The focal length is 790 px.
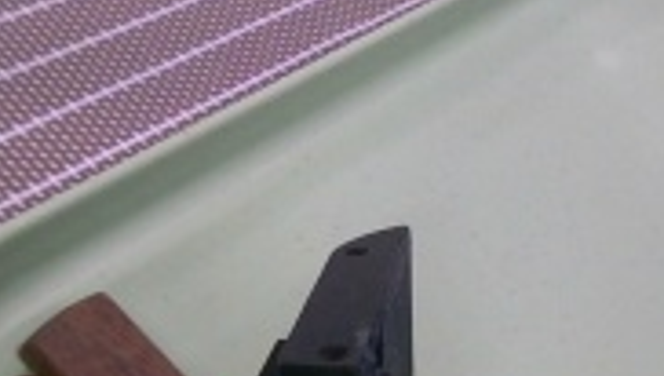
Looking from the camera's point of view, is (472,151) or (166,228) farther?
(472,151)

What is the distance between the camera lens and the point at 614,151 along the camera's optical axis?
201mm

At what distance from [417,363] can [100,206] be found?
0.065 m

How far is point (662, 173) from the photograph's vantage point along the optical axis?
20.1cm

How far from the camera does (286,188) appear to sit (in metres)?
0.171

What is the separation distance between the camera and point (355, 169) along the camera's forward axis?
17.7 centimetres

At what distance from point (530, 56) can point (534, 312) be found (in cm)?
7.8

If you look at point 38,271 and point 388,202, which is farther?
point 388,202

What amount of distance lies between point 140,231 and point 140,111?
3.2 centimetres

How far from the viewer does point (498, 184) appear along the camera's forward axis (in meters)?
0.185

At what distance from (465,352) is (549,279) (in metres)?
0.030

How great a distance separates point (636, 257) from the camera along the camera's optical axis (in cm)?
18.3

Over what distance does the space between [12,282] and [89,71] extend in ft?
0.181

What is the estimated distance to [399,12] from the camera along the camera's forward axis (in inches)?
8.47

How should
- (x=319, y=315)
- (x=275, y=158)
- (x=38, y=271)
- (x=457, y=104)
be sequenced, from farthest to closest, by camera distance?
(x=457, y=104)
(x=275, y=158)
(x=38, y=271)
(x=319, y=315)

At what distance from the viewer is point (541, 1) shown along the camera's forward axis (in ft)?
0.744

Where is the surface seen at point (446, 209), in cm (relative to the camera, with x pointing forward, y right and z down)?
(17.7, 2.6, 0.5)

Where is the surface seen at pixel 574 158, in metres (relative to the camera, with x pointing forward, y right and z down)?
(0.196, 0.061, -0.008)

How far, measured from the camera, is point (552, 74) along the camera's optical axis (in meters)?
0.211

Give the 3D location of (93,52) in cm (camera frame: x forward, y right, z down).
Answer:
(18.3, -4.9, -2.8)

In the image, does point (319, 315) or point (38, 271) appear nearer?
point (319, 315)

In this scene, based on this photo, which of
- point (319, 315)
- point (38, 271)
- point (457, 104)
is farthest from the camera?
point (457, 104)

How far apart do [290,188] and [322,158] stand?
0.011 meters
